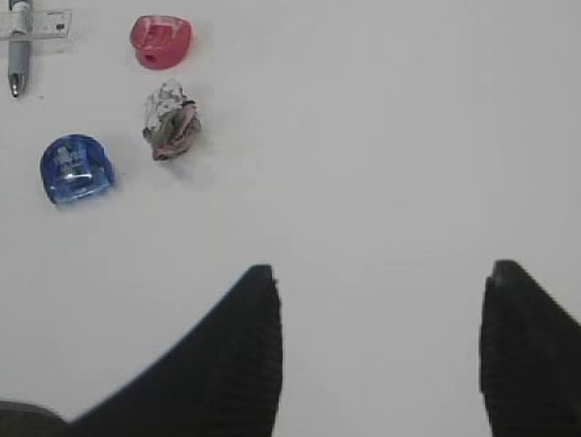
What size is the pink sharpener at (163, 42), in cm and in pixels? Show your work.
Actual size ≈ 3.7 cm
Opposite edges: (132, 42), (189, 42)
Size in pixels = 189 - 132 = 57 px
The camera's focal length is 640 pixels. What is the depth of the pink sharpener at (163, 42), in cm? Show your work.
Distance from the camera = focal length · actual size / size in pixels = 640 · 3.7 / 57 = 41.5 cm
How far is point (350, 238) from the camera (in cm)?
37.7
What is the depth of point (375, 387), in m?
0.33
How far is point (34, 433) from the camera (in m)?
0.33
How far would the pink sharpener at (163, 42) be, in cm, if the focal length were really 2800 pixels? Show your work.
Distance from the camera = focal length · actual size / size in pixels = 2800 · 3.7 / 57 = 181.8 cm
